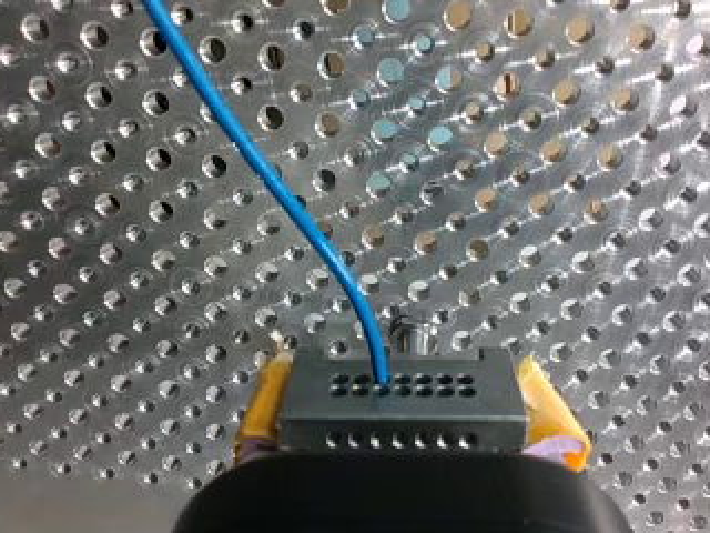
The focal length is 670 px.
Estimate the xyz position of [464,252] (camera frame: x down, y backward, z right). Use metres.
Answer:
(-0.006, -0.252, 0.042)

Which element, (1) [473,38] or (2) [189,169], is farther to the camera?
(2) [189,169]

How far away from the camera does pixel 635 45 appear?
8.56 inches

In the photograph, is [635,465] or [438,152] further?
[635,465]

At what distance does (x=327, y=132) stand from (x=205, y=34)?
51 millimetres

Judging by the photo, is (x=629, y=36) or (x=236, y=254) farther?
(x=236, y=254)

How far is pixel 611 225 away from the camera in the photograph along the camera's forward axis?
24.2cm

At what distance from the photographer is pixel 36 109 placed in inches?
9.66

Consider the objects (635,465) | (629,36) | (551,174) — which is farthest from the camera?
(635,465)

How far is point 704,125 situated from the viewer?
0.738 feet

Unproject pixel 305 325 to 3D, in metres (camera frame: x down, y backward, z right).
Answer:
(0.024, -0.271, -0.020)

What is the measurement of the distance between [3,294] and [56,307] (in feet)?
0.070

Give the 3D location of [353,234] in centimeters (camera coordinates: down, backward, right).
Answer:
(-1.2, -25.3, 0.0)

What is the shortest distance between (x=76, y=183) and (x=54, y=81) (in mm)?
37

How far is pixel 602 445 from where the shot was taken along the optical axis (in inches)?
11.09

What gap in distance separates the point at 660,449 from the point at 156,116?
244 millimetres

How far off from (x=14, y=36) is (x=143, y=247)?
83 mm

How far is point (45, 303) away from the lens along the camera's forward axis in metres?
0.278

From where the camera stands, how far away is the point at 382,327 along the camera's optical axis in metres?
0.269

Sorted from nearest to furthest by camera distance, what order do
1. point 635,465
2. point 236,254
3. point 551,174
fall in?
point 551,174 → point 236,254 → point 635,465

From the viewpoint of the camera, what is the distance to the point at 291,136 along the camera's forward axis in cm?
24.0

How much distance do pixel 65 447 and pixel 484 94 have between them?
23.7cm

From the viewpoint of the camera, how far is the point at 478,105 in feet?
0.756
